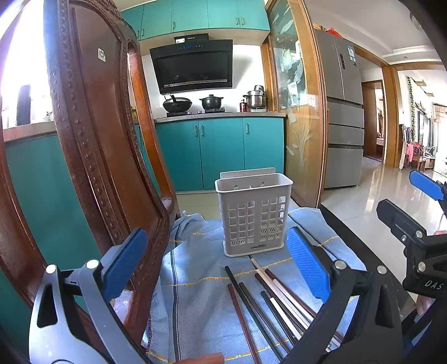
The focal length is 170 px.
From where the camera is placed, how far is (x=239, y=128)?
156.9 cm

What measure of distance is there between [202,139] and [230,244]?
1368 mm

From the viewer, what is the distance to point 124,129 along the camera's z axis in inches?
9.81

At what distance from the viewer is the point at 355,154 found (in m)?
1.468

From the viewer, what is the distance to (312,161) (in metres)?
1.153

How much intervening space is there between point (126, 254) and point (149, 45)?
2.266 m

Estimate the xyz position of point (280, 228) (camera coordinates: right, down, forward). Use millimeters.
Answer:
(135, 99, 336)

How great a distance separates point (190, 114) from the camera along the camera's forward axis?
1614 millimetres

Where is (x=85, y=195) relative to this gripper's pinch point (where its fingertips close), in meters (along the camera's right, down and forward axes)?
(-0.140, -0.019, 0.013)

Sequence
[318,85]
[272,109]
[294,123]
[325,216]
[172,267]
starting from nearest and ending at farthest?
[172,267], [318,85], [325,216], [294,123], [272,109]

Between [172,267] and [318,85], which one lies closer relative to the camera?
[172,267]

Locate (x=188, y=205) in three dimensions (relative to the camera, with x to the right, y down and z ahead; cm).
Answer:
(-25.4, 21.8, 154.0)

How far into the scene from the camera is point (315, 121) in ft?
3.380

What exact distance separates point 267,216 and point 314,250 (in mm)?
255

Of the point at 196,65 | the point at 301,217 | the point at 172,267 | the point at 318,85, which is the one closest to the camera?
the point at 172,267

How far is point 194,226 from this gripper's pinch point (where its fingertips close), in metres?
0.341

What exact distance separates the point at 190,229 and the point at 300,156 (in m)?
1.255

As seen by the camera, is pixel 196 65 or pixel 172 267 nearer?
pixel 172 267

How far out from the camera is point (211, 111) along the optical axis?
5.677ft

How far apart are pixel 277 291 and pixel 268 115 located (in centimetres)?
159.0

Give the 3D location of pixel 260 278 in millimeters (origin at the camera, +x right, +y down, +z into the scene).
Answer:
(81, 180, 273)

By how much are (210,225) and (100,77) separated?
421mm

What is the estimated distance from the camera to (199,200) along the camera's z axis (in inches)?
63.60

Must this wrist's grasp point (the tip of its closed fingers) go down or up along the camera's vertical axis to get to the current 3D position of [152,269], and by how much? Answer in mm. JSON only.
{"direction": "down", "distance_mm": 98}

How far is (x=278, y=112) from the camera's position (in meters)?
1.739

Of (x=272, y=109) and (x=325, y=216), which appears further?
(x=272, y=109)

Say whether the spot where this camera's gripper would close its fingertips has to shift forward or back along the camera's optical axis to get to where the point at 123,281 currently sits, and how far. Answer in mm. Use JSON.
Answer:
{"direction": "back", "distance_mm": 59}
